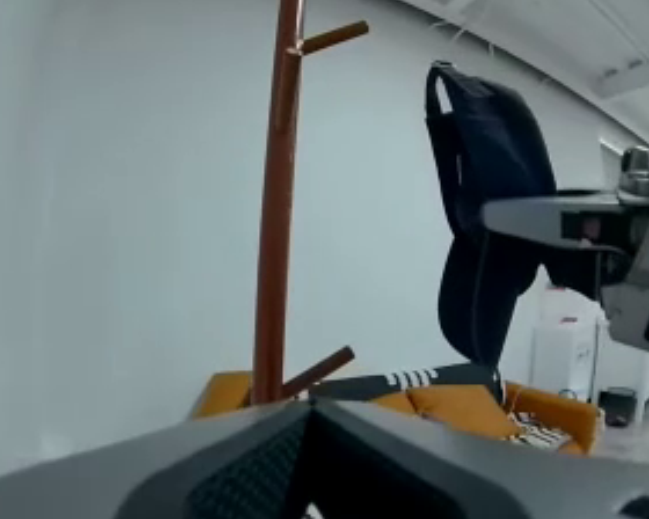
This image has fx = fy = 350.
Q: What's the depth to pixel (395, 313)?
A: 1656 mm
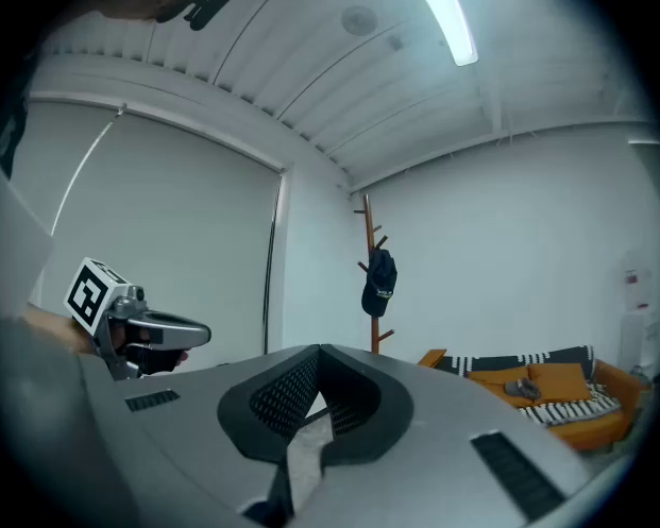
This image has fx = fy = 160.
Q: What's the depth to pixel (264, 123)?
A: 1133 mm
